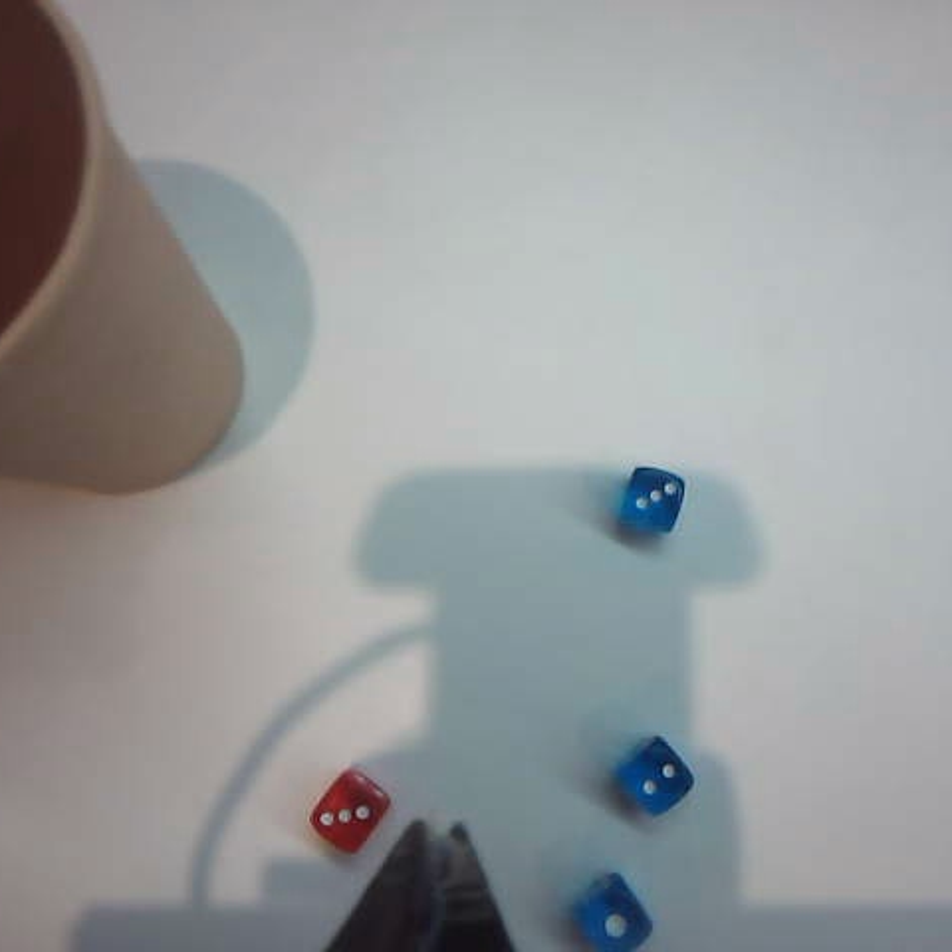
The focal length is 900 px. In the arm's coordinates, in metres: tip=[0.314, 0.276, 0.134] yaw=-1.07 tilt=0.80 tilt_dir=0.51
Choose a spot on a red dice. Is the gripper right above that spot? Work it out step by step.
Red dice: at (354, 804)
Going straight down, the gripper lands at: (488, 763)
Error right in the picture ≈ -0.027 m
Error up in the picture ≈ -0.008 m
Picture right, in the arm's axes = (cos(yaw), sin(yaw)) = (cos(-1.07), sin(-1.07)) = (0.480, -0.877)
Picture up, in the arm's axes = (-sin(yaw), cos(yaw)) = (0.877, 0.480)
Move = error right × picture right + error up × picture up = -0.027 × (0.480, -0.877) + (-0.008) × (0.877, 0.480) = (-0.020, 0.020) m
Target = tip + move = (0.314, 0.276) + (-0.020, 0.020) = (0.294, 0.296) m
Distance to move = √((-0.020)² + 0.020²) = 0.028 m
Lined up (within 0.02 m)? 0.028 ≥ 0.02, so no
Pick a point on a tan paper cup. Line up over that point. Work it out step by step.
Tan paper cup: at (58, 348)
Going straight down, the gripper lands at: (488, 763)
Error right in the picture ≈ -0.056 m
Error up in the picture ≈ 0.058 m
Picture right, in the arm's axes = (cos(yaw), sin(yaw)) = (cos(-1.07), sin(-1.07)) = (0.480, -0.877)
Picture up, in the arm's axes = (-sin(yaw), cos(yaw)) = (0.877, 0.480)
Move = error right × picture right + error up × picture up = -0.056 × (0.480, -0.877) + 0.058 × (0.877, 0.480) = (0.024, 0.077) m
Target = tip + move = (0.314, 0.276) + (0.024, 0.077) = (0.338, 0.353) m
Distance to move = √(0.024² + 0.077²) = 0.081 m
Lined up before the move (within 0.02 m)? 0.081 ≥ 0.02, so no
